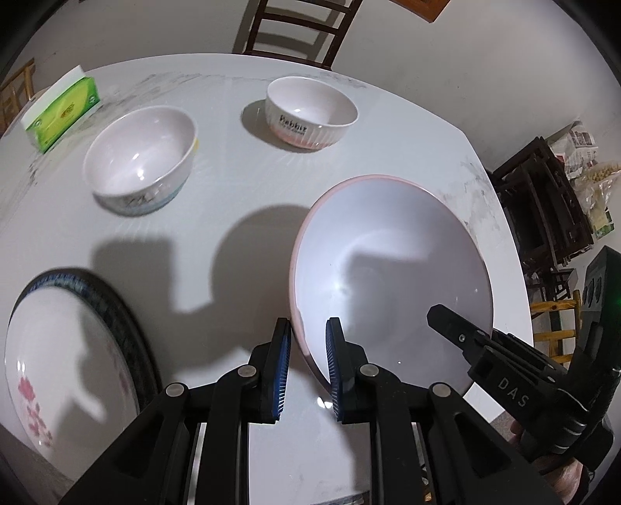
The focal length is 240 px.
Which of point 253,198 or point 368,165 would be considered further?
point 368,165

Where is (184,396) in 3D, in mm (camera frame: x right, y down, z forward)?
(-40, 42, 60)

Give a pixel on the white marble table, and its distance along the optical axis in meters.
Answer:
(241, 201), 0.227 meters

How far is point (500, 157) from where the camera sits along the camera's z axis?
135.9cm

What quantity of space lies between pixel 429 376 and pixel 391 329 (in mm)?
51

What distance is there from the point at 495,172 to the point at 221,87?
2253mm

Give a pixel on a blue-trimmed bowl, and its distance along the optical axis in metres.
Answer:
[140,159], 0.189 metres

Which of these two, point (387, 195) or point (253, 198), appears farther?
point (253, 198)

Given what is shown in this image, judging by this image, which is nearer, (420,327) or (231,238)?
(420,327)

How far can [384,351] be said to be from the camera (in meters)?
0.175

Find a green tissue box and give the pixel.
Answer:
(62, 112)

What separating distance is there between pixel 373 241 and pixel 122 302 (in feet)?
0.664

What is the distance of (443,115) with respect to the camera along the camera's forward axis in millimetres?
1061

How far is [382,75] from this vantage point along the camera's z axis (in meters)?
0.851

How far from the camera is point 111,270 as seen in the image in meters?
0.164

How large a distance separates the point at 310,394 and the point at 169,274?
6.34 inches

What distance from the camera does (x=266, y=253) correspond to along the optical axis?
0.713ft

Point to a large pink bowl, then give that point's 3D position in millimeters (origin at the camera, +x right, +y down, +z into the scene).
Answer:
(391, 280), at (66, 13, 184)

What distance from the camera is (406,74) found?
826mm

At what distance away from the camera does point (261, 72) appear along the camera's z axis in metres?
0.326

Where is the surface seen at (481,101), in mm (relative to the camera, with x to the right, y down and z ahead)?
(1046, -984, 907)

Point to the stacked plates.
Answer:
(66, 349)
